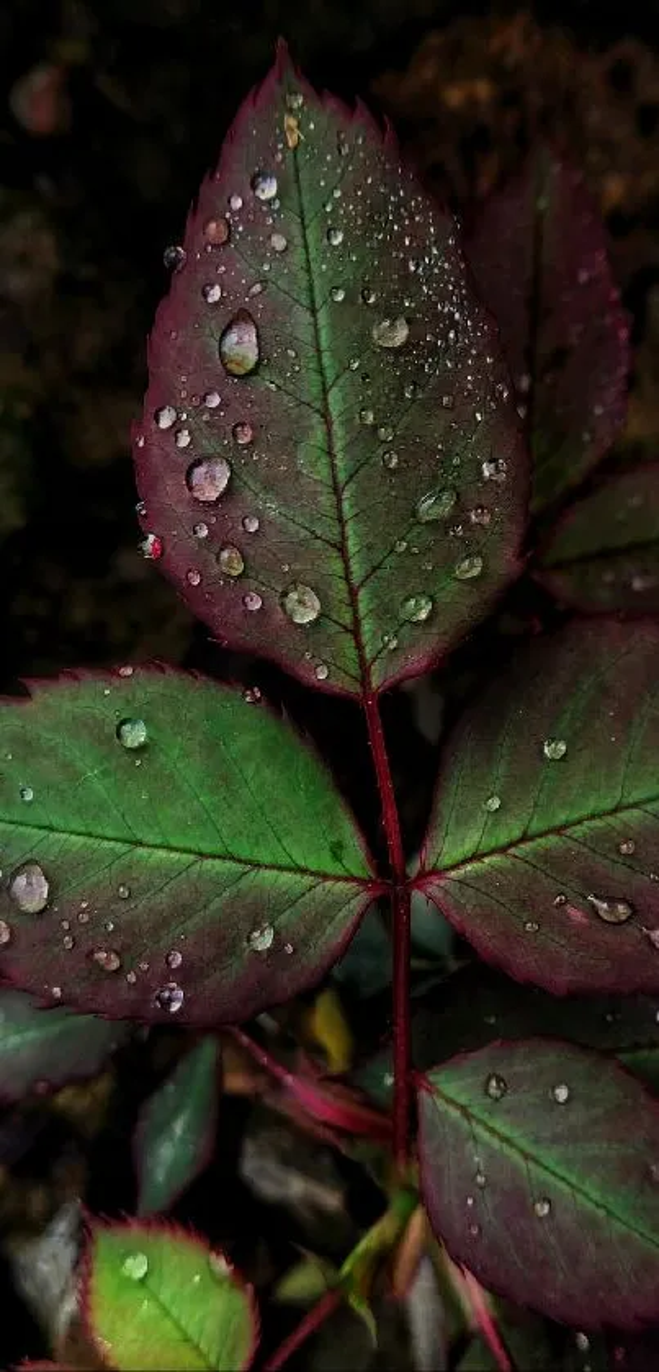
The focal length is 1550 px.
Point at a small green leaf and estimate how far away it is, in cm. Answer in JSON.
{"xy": [177, 1129], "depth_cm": 14.0}
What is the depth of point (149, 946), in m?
0.109
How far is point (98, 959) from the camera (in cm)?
10.7
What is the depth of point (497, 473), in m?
0.106
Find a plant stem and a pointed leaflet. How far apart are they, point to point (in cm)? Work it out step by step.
Plant stem: at (399, 929), depth: about 11.5 cm
Pointed leaflet: at (326, 404), depth: about 10.6 cm
Gap in the image plane: about 3.7 cm
Depth gap = 11.5 - 10.6 = 0.9 cm
Distance = sqrt(gap in the image plane^2 + depth gap^2) = sqrt(3.7^2 + 0.9^2) = 3.8 cm
